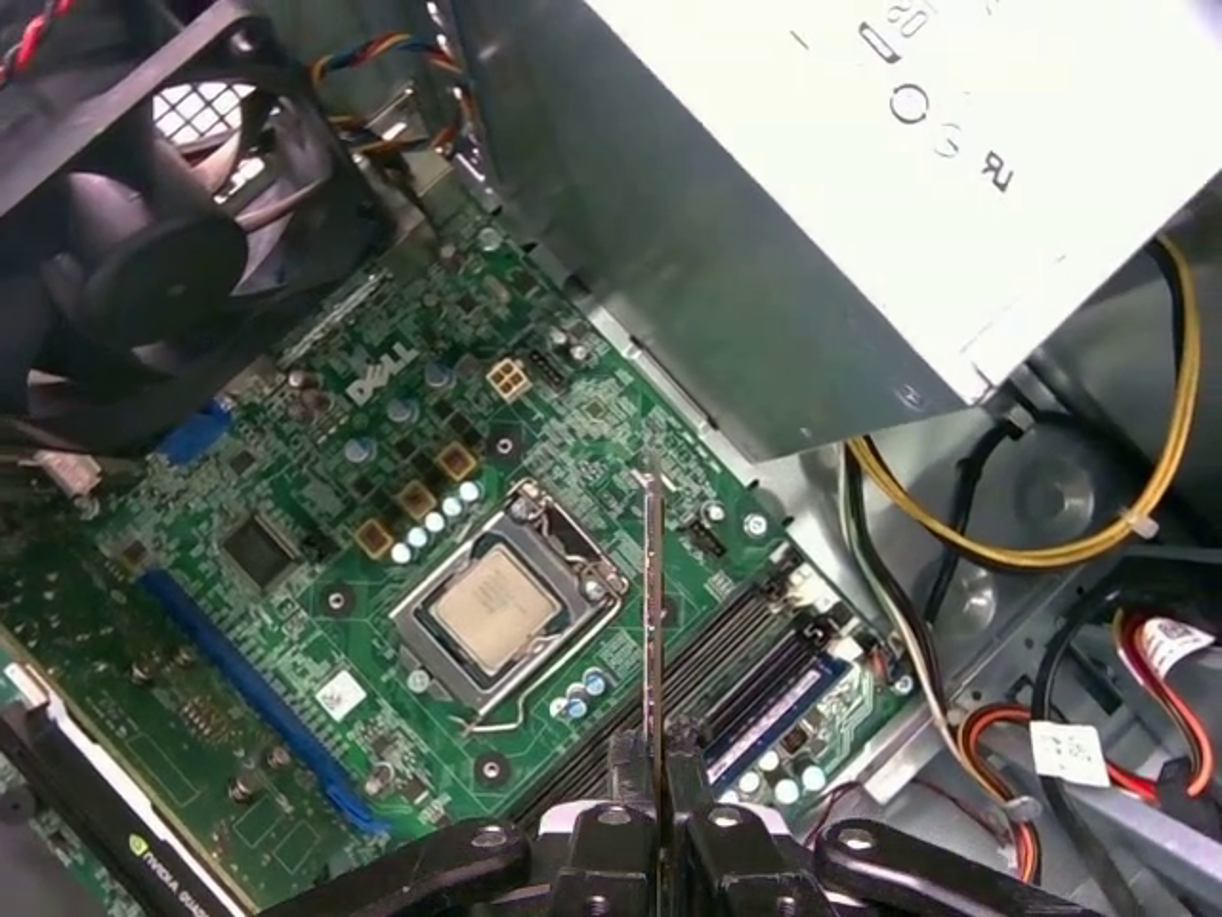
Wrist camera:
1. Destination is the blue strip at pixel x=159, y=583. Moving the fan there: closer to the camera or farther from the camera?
farther
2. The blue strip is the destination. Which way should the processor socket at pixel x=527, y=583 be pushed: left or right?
left
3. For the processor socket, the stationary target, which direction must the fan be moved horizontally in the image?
right
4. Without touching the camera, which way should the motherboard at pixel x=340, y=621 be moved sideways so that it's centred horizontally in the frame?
right
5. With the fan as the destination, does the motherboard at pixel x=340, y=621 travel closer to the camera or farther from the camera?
closer
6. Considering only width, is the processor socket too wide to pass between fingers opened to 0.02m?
yep
